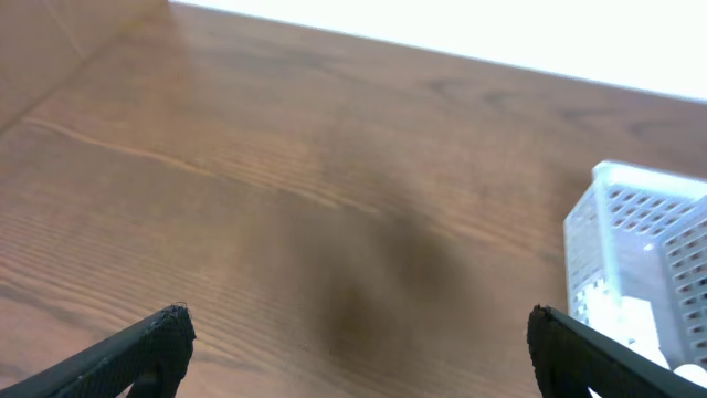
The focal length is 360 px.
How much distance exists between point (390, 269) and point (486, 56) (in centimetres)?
39.8

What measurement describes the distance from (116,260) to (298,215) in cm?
19.2

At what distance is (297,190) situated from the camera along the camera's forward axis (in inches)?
16.66

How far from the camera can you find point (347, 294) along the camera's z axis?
354mm

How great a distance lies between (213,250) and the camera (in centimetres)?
37.7

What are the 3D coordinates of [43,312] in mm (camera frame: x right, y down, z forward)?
(-295, 106, 335)

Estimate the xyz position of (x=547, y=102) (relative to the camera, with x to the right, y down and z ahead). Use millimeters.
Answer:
(280, -143, 524)

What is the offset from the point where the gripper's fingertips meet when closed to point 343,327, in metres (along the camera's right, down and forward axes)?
(-0.012, 0.086, 0.240)

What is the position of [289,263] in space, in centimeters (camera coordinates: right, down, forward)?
(-6.9, 6.6, 37.0)

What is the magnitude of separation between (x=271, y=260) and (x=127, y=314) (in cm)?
14.1

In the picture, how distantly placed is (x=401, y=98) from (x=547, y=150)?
0.21 metres

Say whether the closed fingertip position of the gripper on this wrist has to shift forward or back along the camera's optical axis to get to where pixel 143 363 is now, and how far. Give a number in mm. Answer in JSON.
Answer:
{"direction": "back", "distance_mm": 20}

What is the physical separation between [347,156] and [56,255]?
1.087 feet

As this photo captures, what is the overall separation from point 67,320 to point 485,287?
1.319 feet

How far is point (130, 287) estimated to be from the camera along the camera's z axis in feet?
1.15

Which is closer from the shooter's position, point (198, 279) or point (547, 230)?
point (198, 279)

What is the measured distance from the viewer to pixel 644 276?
1.217 feet

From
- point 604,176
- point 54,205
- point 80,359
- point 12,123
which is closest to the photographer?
point 80,359

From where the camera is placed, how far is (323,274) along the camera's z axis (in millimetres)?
365

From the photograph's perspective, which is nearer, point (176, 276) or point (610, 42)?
point (176, 276)

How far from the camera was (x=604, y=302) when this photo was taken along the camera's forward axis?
286mm

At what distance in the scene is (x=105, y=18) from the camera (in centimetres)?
56.2

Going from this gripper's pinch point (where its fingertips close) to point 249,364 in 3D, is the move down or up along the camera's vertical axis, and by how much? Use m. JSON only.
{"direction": "down", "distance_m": 0.112}

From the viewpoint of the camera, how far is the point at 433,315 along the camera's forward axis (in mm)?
345

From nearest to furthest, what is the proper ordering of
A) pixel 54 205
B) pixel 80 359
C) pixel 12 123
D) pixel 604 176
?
1. pixel 80 359
2. pixel 604 176
3. pixel 54 205
4. pixel 12 123

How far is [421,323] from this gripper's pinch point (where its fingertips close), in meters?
0.27

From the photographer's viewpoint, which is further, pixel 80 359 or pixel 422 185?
pixel 422 185
